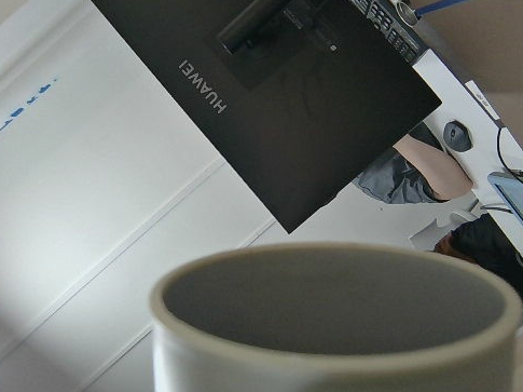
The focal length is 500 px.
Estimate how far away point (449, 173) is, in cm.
146.6
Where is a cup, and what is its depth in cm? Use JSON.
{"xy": [300, 342], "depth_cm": 15.4}
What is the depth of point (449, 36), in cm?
68.9
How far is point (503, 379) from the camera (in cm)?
9.9
